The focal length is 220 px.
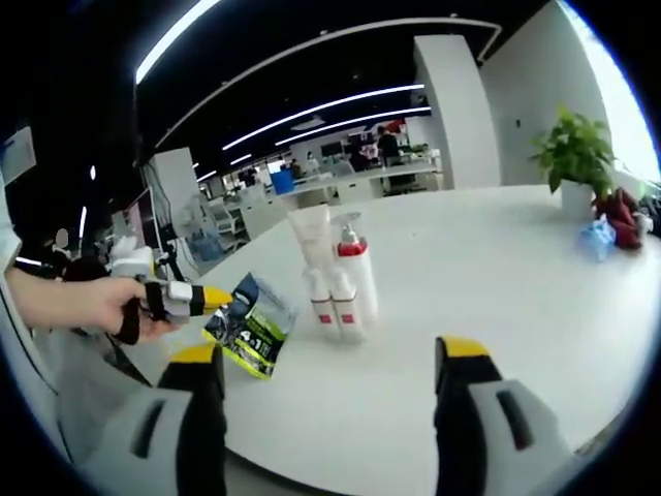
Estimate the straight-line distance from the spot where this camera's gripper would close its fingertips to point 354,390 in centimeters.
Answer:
14.0

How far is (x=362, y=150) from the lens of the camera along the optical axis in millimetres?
4367

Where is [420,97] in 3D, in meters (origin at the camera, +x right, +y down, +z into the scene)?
(2.512, -4.060, 4.475)

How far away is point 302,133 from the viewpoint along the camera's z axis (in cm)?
517.9

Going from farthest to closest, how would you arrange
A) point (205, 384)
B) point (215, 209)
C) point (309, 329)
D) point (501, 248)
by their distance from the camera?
point (215, 209), point (501, 248), point (309, 329), point (205, 384)

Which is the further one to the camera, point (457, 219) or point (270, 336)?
point (457, 219)

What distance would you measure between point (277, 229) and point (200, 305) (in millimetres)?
814

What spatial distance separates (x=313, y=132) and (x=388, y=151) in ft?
8.412

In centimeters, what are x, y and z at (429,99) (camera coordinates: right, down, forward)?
(133.4, -195.1, 215.6)

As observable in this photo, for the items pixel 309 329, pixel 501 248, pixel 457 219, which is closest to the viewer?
pixel 309 329

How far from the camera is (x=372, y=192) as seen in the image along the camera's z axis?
2.385 m

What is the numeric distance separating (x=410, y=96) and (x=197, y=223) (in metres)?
6.009

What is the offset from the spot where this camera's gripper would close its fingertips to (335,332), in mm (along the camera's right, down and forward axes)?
(-3, 61, 149)

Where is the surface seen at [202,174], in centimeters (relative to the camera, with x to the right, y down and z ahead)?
(-347.5, -200.0, 501.3)

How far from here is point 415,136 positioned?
17.319 ft

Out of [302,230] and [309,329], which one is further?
[309,329]

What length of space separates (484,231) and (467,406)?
1.888 feet

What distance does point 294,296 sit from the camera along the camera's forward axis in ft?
1.441

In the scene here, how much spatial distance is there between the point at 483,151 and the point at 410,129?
162.18 inches

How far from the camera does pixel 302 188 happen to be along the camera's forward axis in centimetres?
290.6

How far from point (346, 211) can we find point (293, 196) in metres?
2.245

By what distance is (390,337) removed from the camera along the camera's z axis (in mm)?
274

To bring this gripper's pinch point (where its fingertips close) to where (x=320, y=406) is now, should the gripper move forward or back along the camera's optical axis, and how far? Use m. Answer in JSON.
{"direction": "forward", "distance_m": 0.069}

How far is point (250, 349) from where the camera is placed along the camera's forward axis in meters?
0.257

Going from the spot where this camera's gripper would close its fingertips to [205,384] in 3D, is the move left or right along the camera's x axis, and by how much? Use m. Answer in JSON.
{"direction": "left", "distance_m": 0.060}

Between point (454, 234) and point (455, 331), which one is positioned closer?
point (455, 331)

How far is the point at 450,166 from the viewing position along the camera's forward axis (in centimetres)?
218.6
